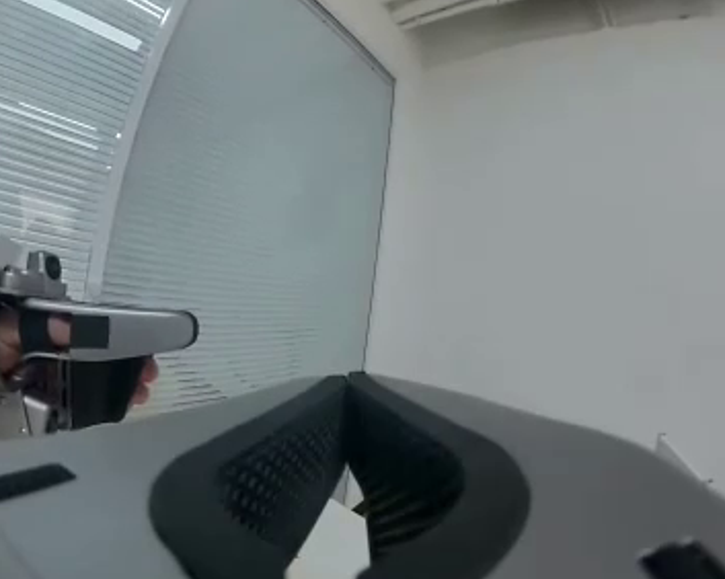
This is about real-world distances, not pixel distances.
Tell me how far it is between pixel [337, 19] and pixel [613, 224].
Answer: 139.8 centimeters
Is pixel [374, 50] nearer the camera than pixel [290, 35] is? Yes or no?
Answer: no
Report the depth value at pixel [218, 296].
Answer: 83.1 centimeters
Range to pixel [613, 224]?
Answer: 105.4 centimeters
From the camera, how far is pixel [337, 19]?
Answer: 95.2 centimeters
